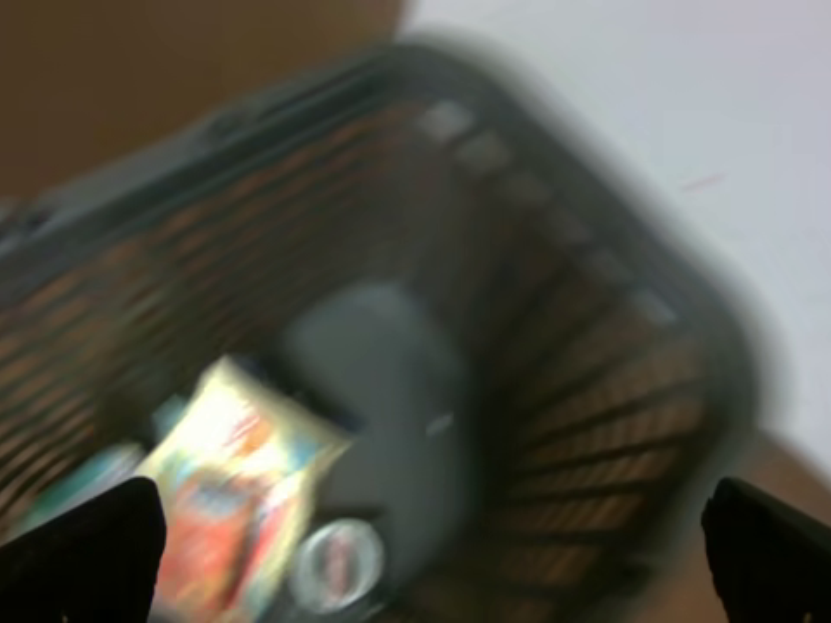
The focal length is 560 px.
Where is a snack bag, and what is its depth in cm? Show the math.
Location: (243, 457)
Edge pixels: (152, 454), (295, 546)
Size in the image = sqrt((295 - 152)^2 + (546 - 454)^2) = 170 px
Actual size: about 12.2 cm
Distance = focal length * actual size / size in the image = 560 * 12.2 / 170 = 40.2 cm
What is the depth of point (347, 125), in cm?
35.2
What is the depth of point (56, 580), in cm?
7.3
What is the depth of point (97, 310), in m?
0.299
